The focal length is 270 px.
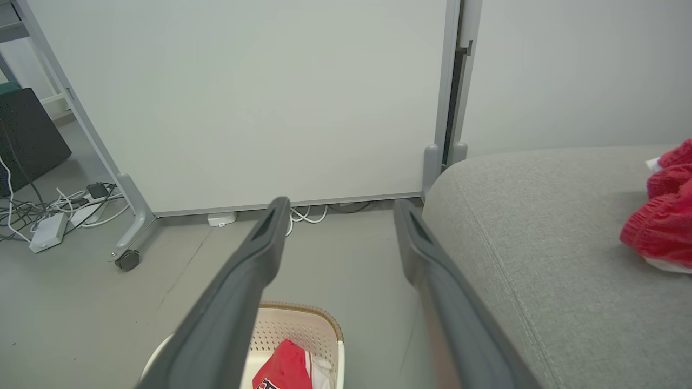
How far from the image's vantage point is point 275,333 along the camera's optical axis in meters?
0.508

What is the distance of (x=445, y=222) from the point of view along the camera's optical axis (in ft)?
1.330

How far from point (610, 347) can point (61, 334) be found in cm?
105.8

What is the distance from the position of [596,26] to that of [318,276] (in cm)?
90.2

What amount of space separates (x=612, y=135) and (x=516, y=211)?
0.699 meters

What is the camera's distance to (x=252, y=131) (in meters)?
0.734

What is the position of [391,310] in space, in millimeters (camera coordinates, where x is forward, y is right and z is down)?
(613, 111, 278)

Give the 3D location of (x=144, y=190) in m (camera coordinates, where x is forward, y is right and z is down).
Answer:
(0.851, -0.656, -0.004)

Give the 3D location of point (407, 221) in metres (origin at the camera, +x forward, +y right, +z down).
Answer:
(0.091, 0.022, 0.010)

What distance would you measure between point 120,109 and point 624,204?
105.0 cm

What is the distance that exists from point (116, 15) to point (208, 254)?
65.7 centimetres

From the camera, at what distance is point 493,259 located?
0.295 metres

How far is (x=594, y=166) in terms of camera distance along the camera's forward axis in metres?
0.371

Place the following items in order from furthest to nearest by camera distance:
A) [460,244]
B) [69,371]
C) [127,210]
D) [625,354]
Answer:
[127,210], [69,371], [460,244], [625,354]

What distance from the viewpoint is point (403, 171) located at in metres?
0.806

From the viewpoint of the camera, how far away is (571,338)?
8.06 inches

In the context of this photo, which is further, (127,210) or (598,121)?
(127,210)

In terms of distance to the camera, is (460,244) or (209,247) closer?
(460,244)

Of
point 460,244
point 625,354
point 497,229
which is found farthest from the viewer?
point 460,244

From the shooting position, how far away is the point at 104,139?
29.46 inches

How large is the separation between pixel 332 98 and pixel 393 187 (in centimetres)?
33.3

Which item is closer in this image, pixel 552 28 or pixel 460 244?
pixel 460 244

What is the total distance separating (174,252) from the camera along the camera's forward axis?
2.755ft
